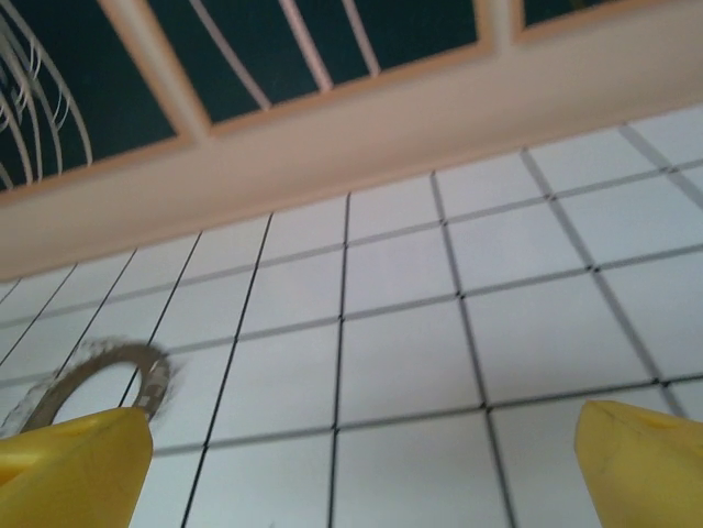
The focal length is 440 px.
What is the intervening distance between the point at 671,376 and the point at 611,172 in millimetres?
222

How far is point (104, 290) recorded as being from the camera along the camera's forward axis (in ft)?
1.729

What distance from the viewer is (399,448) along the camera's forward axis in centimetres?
27.0

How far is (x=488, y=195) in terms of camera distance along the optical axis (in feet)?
1.418

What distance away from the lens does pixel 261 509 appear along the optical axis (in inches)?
10.50

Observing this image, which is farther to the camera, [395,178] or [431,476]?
[395,178]

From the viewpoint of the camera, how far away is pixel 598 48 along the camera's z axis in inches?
17.14

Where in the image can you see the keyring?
(148,369)

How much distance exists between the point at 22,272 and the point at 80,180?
0.686ft

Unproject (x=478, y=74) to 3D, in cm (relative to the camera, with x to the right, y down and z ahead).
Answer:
(13.4, -20.5, 45.6)

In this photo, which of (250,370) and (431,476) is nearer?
(431,476)

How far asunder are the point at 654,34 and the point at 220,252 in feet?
1.666

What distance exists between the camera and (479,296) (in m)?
0.340

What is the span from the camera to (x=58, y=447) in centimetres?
7.3

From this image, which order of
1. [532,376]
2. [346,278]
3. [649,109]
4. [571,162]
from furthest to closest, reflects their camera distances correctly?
[649,109], [571,162], [346,278], [532,376]

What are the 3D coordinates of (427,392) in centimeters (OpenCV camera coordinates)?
(5.2, 8.3, 29.2)

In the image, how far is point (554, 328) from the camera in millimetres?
298

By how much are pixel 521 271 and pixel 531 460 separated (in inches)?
6.00
